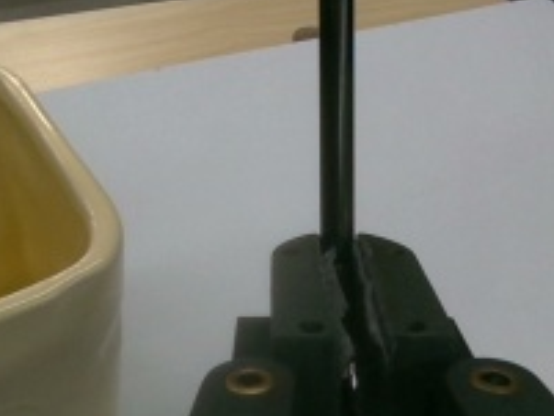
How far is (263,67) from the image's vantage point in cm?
37.8

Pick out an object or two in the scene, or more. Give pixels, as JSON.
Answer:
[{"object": "thin black stick", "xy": [332, 84]}]

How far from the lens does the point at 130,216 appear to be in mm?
271

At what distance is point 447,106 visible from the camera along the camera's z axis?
39.5cm

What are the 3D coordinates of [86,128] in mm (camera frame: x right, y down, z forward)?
(-96, -40, 305)

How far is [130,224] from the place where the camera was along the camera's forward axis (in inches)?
10.55

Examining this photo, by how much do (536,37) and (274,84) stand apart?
0.260 metres

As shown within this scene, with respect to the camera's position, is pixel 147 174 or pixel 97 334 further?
pixel 147 174

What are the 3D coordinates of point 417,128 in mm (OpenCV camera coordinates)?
(86, -49, 371)

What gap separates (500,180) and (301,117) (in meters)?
0.122

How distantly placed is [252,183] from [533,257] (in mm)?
152

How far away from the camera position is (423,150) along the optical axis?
1.168ft

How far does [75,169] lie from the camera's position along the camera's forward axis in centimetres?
13.5

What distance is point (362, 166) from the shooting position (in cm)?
33.3

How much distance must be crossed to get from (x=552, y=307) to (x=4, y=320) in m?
0.261

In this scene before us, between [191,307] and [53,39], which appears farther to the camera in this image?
[53,39]

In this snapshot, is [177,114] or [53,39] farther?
[53,39]

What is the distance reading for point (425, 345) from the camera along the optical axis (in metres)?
0.078
